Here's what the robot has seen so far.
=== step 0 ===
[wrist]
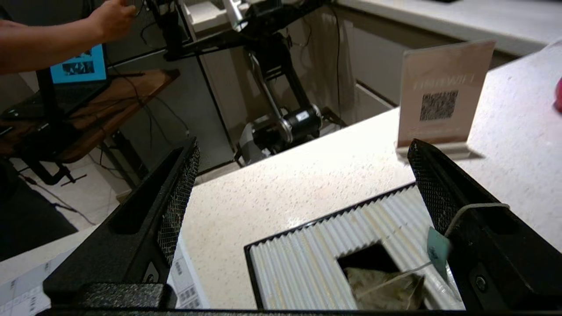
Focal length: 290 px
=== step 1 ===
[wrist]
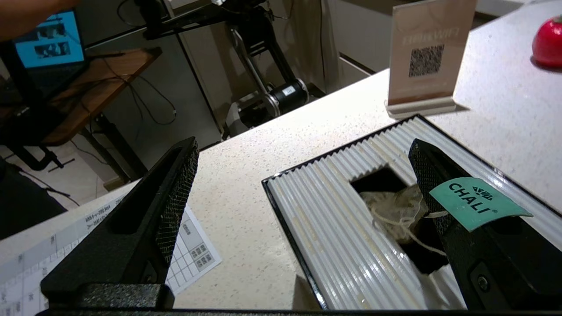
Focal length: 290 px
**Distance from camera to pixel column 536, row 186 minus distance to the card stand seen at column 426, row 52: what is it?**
-2.8 inches.

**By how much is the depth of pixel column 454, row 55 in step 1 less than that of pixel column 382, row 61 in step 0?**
30.1 inches.

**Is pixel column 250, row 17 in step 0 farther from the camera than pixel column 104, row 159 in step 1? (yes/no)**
No.

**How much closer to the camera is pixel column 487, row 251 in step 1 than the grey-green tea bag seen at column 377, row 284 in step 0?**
3.2 inches.

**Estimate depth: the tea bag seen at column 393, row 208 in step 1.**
6.7 inches.

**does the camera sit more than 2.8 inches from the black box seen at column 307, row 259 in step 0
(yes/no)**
Yes.

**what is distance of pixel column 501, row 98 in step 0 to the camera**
19.4 inches.

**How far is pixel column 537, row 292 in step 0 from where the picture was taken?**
2.5 inches.

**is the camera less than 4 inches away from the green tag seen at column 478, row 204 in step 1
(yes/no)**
Yes.

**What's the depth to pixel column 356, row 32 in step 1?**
47.8 inches.

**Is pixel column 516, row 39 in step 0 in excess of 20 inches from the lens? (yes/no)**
Yes.

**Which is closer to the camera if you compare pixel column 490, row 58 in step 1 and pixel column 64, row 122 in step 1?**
Pixel column 490, row 58 in step 1.

